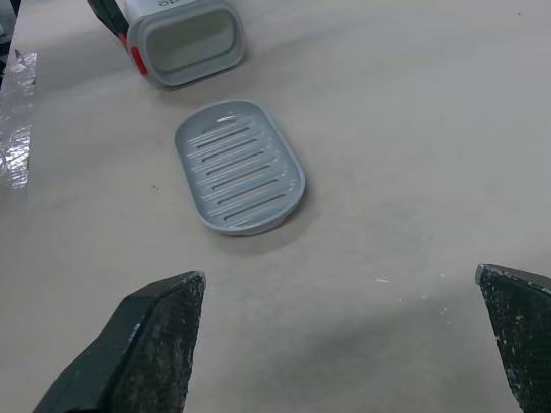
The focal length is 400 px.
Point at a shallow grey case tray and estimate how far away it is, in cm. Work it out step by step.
Location: (244, 176)
Opposite edges: (191, 190), (285, 143)
Apparent size = sqrt((285 - 191)^2 + (190 - 143)^2) = 105 px
True size ≈ 5.4 cm
Distance from the camera = focal length * true size / apparent size = 400 * 5.4 / 105 = 20.6 cm
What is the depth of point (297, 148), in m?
0.208
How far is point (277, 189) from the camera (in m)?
0.192
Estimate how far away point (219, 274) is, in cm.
16.9
